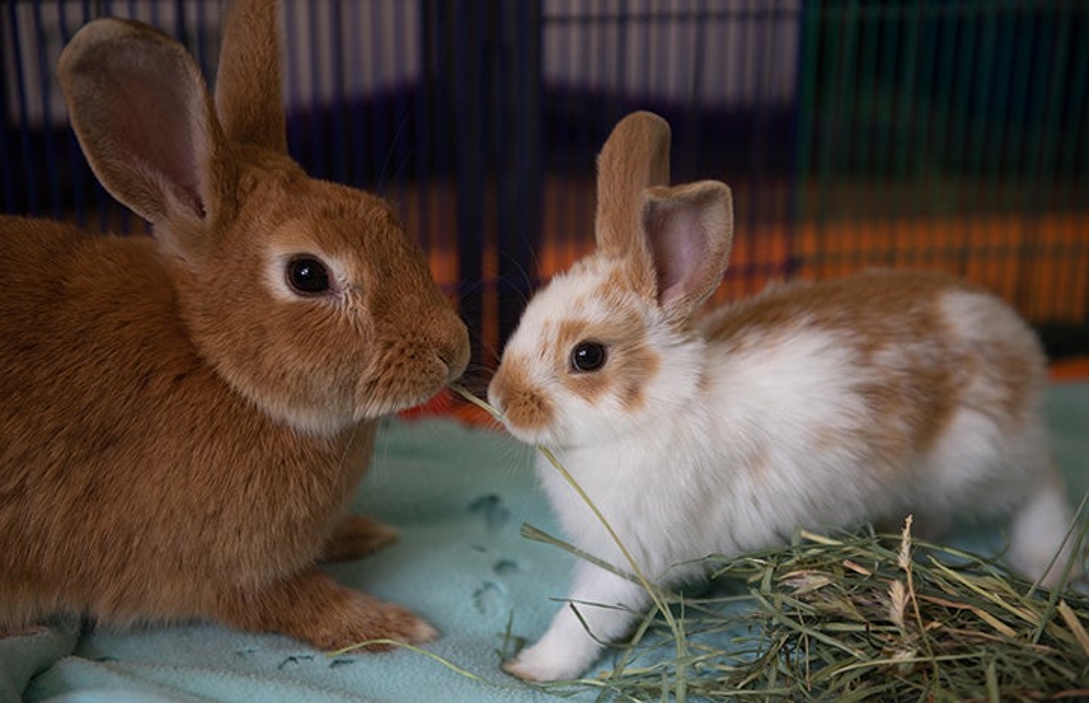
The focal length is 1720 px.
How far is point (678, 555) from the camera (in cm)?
68.4
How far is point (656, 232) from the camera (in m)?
0.671
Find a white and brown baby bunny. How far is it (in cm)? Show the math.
Location: (757, 402)
Edge pixels: (494, 380), (1042, 425)
Apparent size = sqrt((1042 - 494)^2 + (425 - 380)^2) = 550 px
True size: about 22.0 cm
Distance = focal length * true size / apparent size = 1720 * 22.0 / 550 = 68.8 cm
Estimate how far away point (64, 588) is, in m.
0.667
